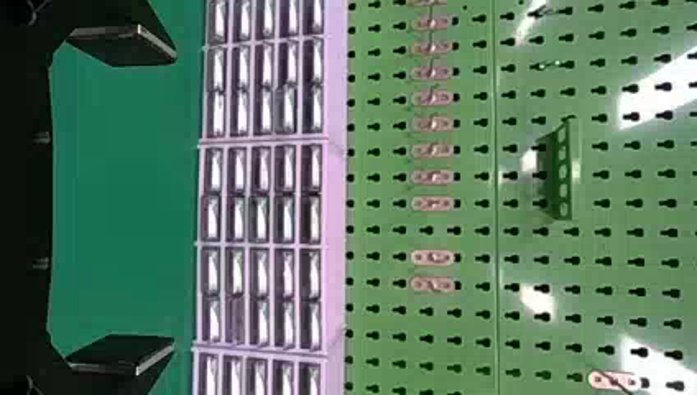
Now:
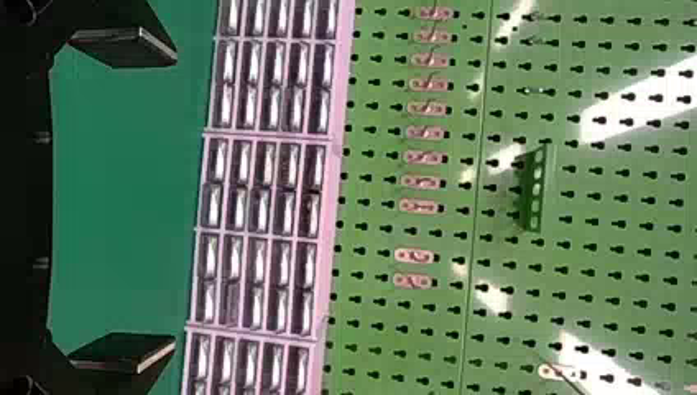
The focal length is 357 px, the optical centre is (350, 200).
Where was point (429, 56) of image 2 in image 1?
[430, 43]
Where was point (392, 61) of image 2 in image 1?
[390, 53]
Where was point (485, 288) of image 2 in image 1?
[516, 288]
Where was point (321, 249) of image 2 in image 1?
[326, 255]
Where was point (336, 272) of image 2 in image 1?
[350, 281]
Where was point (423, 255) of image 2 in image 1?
[442, 256]
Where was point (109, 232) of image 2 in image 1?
[92, 249]
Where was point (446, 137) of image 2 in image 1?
[456, 126]
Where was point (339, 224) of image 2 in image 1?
[349, 229]
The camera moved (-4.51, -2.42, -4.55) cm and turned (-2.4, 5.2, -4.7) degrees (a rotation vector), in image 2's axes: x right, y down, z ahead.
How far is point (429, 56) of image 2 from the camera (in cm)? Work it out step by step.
Match in image 1: (430, 43)
Lens distortion: small
With the camera's turn undone = (430, 43) rotated by (2.4, -5.2, 4.7) degrees = (411, 34)
Parallax in y = 34 - 56 = -22 px
Pixels from centre = 34 - 200 = -166 px
Depth = (focal length · move down - pixels from centre · move ahead) / parallax = (357 · (-2.42) - (-166) · (-4.55)) / (-22) = (-863.94 - 755.3) / (-22) = -1619.24 / (-22) = 73.6 cm
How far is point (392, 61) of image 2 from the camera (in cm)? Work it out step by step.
Match in image 1: (390, 53)
Lens distortion: small
With the camera's turn undone = (390, 53) rotated by (2.4, -5.2, 4.7) degrees = (371, 39)
Parallax in y = 39 - 61 = -22 px
Pixels from centre = 39 - 200 = -161 px
Depth = (focal length · move down - pixels from centre · move ahead) / parallax = (357 · (-2.42) - (-161) · (-4.55)) / (-22) = (-863.94 - 732.55) / (-22) = -1596.49 / (-22) = 72.6 cm
